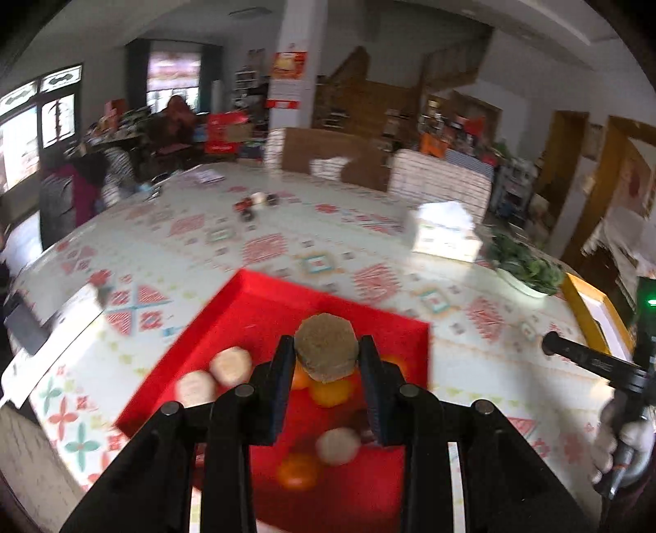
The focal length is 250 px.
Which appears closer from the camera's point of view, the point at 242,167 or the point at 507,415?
the point at 507,415

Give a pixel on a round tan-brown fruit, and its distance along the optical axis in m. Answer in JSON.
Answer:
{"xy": [326, 351], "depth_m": 0.117}

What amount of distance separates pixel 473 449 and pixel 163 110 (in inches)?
160.75

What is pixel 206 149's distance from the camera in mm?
2356

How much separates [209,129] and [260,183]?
2339mm

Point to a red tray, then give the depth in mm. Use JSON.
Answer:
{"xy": [254, 312], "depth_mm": 286}

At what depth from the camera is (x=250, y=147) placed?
2.345 m

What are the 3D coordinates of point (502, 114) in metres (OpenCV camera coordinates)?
(3.175, -2.942, 3.013)

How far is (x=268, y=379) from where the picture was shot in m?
0.086

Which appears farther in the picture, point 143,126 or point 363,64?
point 363,64

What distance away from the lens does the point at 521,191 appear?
2879mm

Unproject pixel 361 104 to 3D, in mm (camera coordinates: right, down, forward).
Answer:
(540, -2674, 3243)

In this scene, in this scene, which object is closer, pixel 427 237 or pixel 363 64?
pixel 427 237

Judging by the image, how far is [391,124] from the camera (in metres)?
2.944

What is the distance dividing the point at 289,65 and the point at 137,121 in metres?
2.216

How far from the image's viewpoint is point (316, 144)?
0.871m

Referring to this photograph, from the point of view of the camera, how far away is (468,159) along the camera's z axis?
2285mm

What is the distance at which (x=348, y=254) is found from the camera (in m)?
0.415

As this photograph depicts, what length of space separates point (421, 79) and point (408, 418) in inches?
172.94
